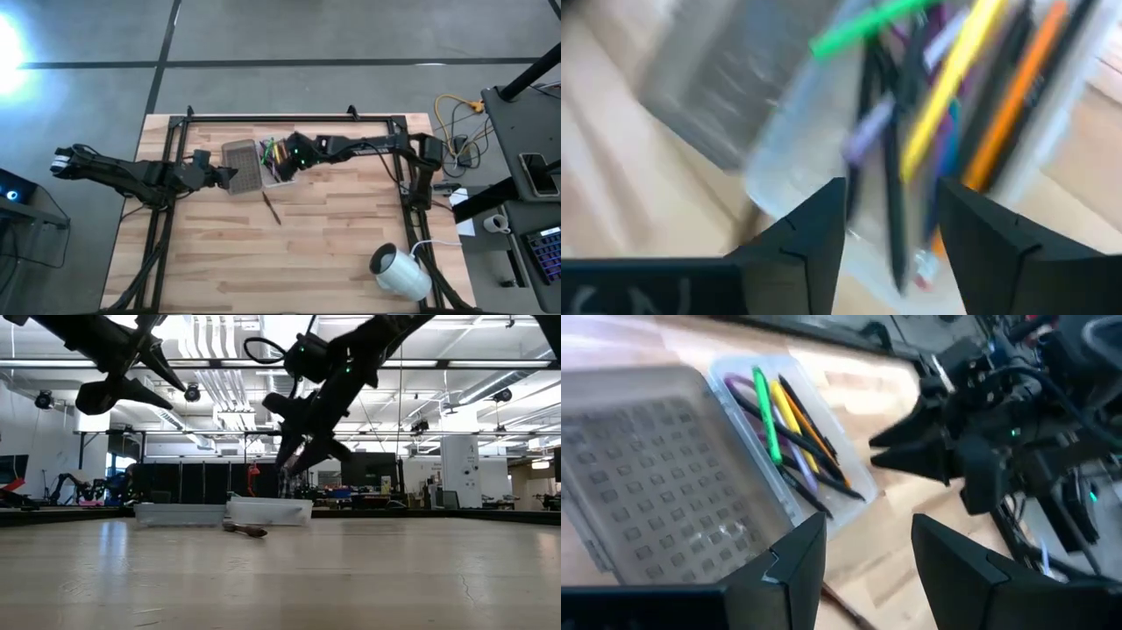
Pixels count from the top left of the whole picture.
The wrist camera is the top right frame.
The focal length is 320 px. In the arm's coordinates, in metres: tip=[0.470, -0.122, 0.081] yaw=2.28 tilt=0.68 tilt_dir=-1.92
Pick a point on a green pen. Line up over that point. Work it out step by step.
Green pen: at (897, 7)
Spot straight below the gripper: (939, 202)
Error right in the image ≈ -0.011 m
Error up in the image ≈ 0.104 m
Image right, in the arm's axes = (cos(yaw), sin(yaw)) = (cos(2.28), sin(2.28)) = (-0.651, 0.759)
Image up, in the arm's axes = (-sin(yaw), cos(yaw)) = (-0.759, -0.651)
Move = error right × image right + error up × image up = -0.011 × (-0.651, 0.759) + 0.104 × (-0.759, -0.651) = (-0.072, -0.076) m
Goal = tip + move = (0.470, -0.122) + (-0.072, -0.076) = (0.398, -0.198) m
Distance to move = √((-0.072)² + (-0.076)²) = 0.105 m
Lined up already (within 0.02 m)? 0.105 ≥ 0.02, so no
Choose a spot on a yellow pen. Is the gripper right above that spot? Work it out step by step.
Yellow pen: at (956, 74)
Spot straight below the gripper: (939, 202)
Error right in the image ≈ 0.017 m
Error up in the image ≈ 0.067 m
Image right, in the arm's axes = (cos(yaw), sin(yaw)) = (cos(2.28), sin(2.28)) = (-0.651, 0.759)
Image up, in the arm's axes = (-sin(yaw), cos(yaw)) = (-0.759, -0.651)
Move = error right × image right + error up × image up = 0.017 × (-0.651, 0.759) + 0.067 × (-0.759, -0.651) = (-0.062, -0.031) m
Goal = tip + move = (0.470, -0.122) + (-0.062, -0.031) = (0.408, -0.153) m
Distance to move = √((-0.062)² + (-0.031)²) = 0.069 m
Lined up (within 0.02 m)? 0.069 ≥ 0.02, so no
